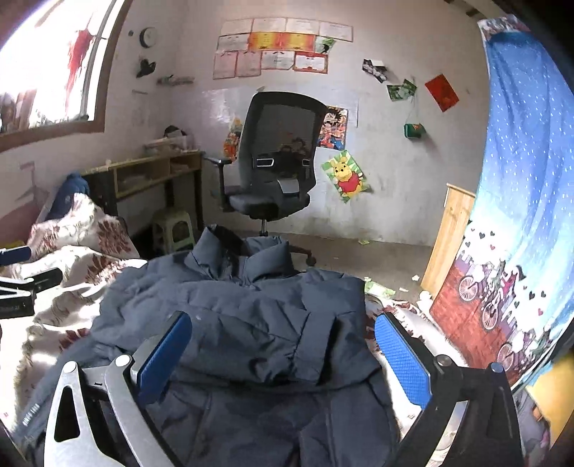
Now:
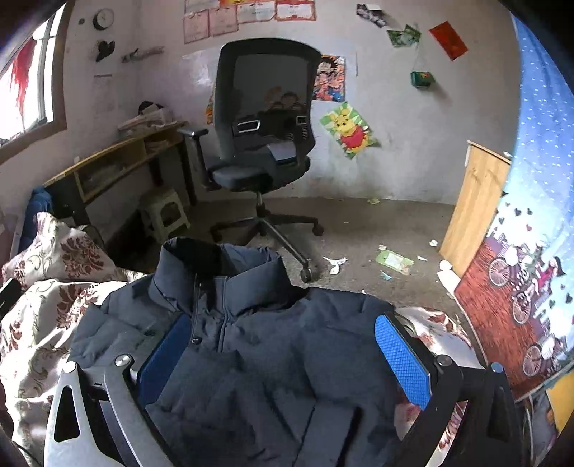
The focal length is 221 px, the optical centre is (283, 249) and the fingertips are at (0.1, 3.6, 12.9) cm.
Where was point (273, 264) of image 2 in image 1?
[282, 245]
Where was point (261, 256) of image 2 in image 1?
[274, 241]
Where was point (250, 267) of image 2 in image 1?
[265, 248]
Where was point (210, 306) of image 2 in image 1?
[233, 274]
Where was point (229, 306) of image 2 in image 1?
[247, 275]
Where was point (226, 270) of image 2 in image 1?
[246, 254]
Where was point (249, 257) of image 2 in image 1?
[265, 243]
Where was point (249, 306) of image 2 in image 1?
[262, 274]
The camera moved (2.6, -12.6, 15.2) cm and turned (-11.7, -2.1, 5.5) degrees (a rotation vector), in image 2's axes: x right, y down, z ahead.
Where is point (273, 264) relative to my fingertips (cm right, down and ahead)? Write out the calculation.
Match in image 1: (282, 245)
Lens distortion: small
With the camera's turn undone = (282, 245) rotated by (11.7, 2.1, -5.5) degrees = (288, 199)
Disparity in y = 199 - 264 = -65 px
Pixels from centre = 199 - 249 = -50 px
Depth = (focal length × move down - pixels from centre × move ahead) / disparity = (221 × (-12.6) - (-50) × 15.2) / (-65) = (-2784.6 - (-760)) / (-65) = -2024.6 / (-65) = 31.1 cm
Right of the camera = (x - centre x) × depth / focal length = (273 - 283) × 31.1 / 221 = -1.4 cm
Down from the camera = (y - centre y) × depth / focal length = (264 - 249) × 31.1 / 221 = 2.1 cm
Offset = (right, down, depth) - fingertips = (-1.4, 2.1, 31.1) - (0.1, 3.6, 12.9) = (-1.5, -1.5, 18.2) cm
Between the fingers? no
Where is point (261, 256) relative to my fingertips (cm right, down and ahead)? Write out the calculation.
Match in image 1: (274, 241)
Lens distortion: small
With the camera's turn undone = (274, 241) rotated by (11.7, 2.1, -5.5) degrees = (279, 195)
Disparity in y = 195 - 256 = -61 px
Pixels from centre = 195 - 249 = -54 px
Depth = (focal length × move down - pixels from centre × move ahead) / disparity = (221 × (-12.6) - (-54) × 15.2) / (-61) = (-2784.6 - (-820.8)) / (-61) = -1963.8 / (-61) = 32.2 cm
Right of the camera = (x - centre x) × depth / focal length = (261 - 283) × 32.2 / 221 = -3.2 cm
Down from the camera = (y - centre y) × depth / focal length = (256 - 249) × 32.2 / 221 = 1.0 cm
Offset = (right, down, depth) - fingertips = (-3.2, 1.0, 32.2) - (0.1, 3.6, 12.9) = (-3.3, -2.6, 19.3) cm
Between the fingers? no
